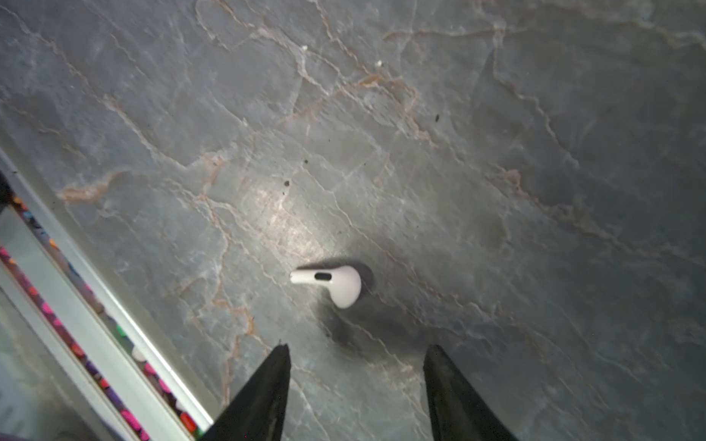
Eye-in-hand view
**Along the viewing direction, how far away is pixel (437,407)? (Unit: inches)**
Approximately 3.3 in.

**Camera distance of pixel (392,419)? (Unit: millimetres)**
Roughly 119 mm.

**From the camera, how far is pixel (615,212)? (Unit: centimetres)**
Maybe 9.6 cm.

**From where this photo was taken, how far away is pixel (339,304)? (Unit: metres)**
0.109 m, roughly.

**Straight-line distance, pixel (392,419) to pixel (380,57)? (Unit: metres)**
Close to 0.150 m.

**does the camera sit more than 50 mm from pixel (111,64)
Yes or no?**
Yes

